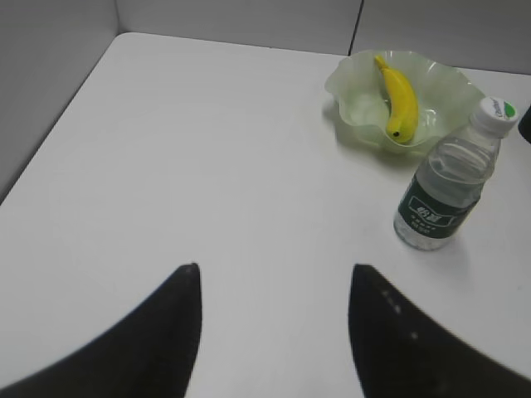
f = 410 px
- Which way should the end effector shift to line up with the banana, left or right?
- With the gripper as reference, the banana sits to the right.
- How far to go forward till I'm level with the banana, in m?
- The banana lies ahead of the gripper tips, along the gripper axis, by 0.384 meters.
